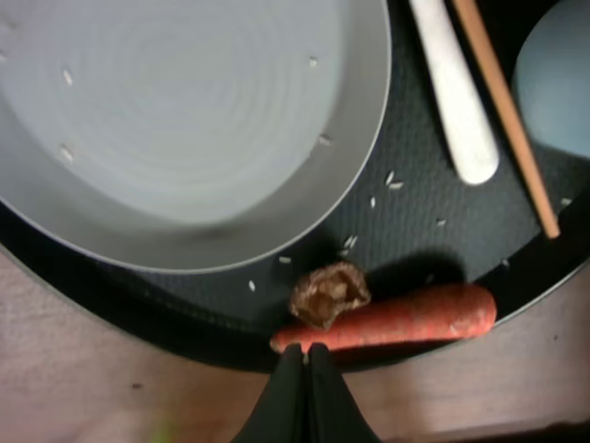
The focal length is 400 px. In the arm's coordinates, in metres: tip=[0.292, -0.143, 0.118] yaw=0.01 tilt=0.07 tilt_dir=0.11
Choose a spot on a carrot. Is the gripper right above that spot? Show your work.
Carrot: pixel (441, 313)
Going straight down, the gripper lands at: (291, 182)
Gap right in the image: about 0.081 m
Gap up in the image: about -0.069 m
Image right, in the arm's axes = (cos(yaw), sin(yaw)) = (cos(0.01), sin(0.01)) = (1.000, 0.010)
Image up, in the arm's axes = (-sin(yaw), cos(yaw)) = (-0.010, 1.000)
Move = gap right * image right + gap up * image up = 0.081 * (1.000, 0.010) + (-0.069) * (-0.010, 1.000) = (0.082, -0.068) m
Goal = tip + move = (0.292, -0.143) + (0.082, -0.068) = (0.374, -0.211) m
Distance to move = sqrt(0.082^2 + (-0.068)^2) = 0.107 m
Lined up (within 0.02 m)? 0.107 >= 0.02, so no
